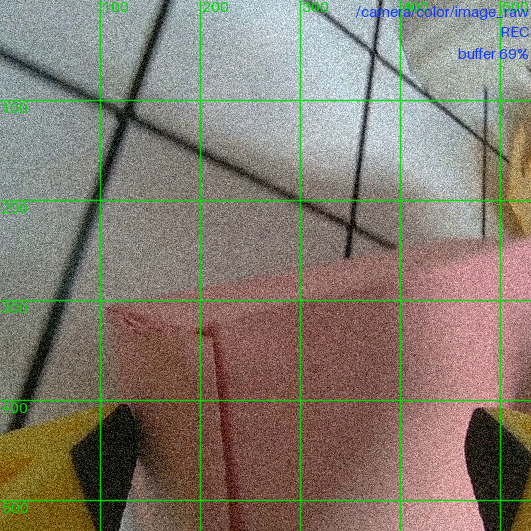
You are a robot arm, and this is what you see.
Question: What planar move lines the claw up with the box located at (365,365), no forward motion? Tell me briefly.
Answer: Slide 15 mm to the right and 5 mm up.

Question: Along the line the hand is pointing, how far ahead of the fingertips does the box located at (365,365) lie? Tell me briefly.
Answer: Around 14 mm forward.

